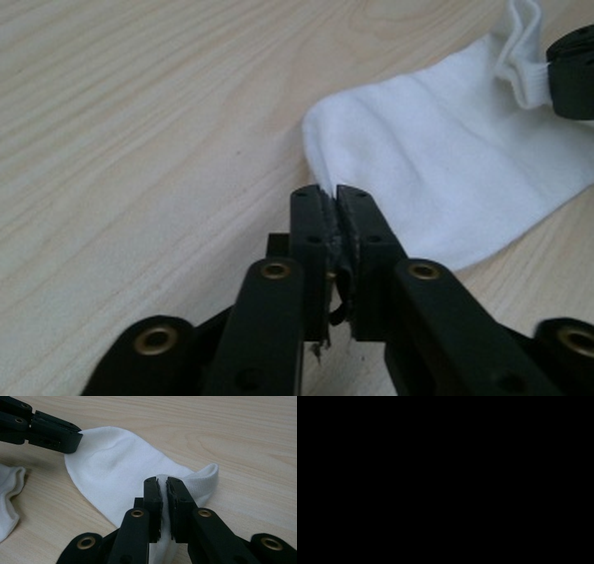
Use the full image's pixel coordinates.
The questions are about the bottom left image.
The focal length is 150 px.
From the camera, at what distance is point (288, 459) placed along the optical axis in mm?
143

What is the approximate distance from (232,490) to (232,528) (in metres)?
0.033

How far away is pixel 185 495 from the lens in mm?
77

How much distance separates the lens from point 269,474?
136 mm

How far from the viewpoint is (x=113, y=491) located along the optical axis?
126mm

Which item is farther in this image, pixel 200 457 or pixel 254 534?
pixel 200 457

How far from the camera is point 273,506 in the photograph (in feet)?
0.398

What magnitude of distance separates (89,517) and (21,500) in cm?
7.4

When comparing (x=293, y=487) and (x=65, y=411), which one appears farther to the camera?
(x=65, y=411)

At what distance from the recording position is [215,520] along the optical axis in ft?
0.209

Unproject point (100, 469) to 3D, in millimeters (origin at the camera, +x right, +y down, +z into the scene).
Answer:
(-45, -10, 143)

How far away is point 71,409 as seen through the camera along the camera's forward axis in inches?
8.48

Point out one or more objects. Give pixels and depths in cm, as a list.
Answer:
- white sock (115, 480): 13.4 cm

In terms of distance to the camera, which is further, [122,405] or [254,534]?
[122,405]

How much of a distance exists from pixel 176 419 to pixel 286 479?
12.5 centimetres

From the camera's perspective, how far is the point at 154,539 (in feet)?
0.252

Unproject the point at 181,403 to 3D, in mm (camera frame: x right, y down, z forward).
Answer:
(44, -102, 201)

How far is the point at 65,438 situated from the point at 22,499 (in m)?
0.072
